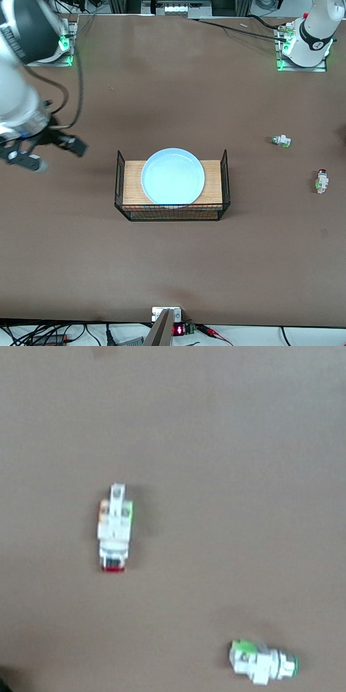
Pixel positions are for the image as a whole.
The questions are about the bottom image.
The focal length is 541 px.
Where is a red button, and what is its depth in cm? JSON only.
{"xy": [116, 525], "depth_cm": 49.9}
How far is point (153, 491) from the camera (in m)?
0.524
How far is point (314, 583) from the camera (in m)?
0.535
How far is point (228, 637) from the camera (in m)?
0.552
